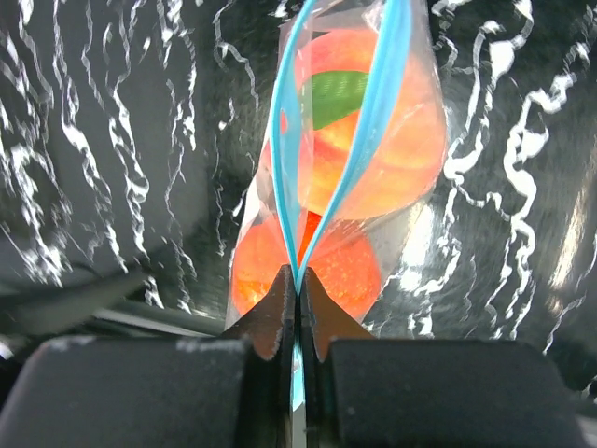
**Let me know the depth of pixel <453, 39>. I need it in centimetres. Roughly is fine.**
24 cm.

**Let me know the depth of pixel <445, 13>. I need it in centimetres. Roughly is fine.**
24 cm.

**Let me know the depth of pixel <186, 63>. I need it in centimetres. Roughly is fine.**
30 cm.

**Let me know the depth of pixel <194, 81>. I need it in centimetres. Roughly is fine.**
30 cm.

**Let me know the depth of pixel <290, 329>. I need it in centimetres. Roughly is fine.**
8 cm.

**Let me know the depth of pixel <6, 259>. I need it in centimetres. Roughly is fine.**
44 cm.

**In three-dimensional space, how far apart are pixel <445, 13> and pixel <194, 81>? I need it in centimetres. Roughly is fine.**
19 cm.

**what depth is pixel <200, 113> at
I need it in centimetres. Roughly is fine.**
31 cm.

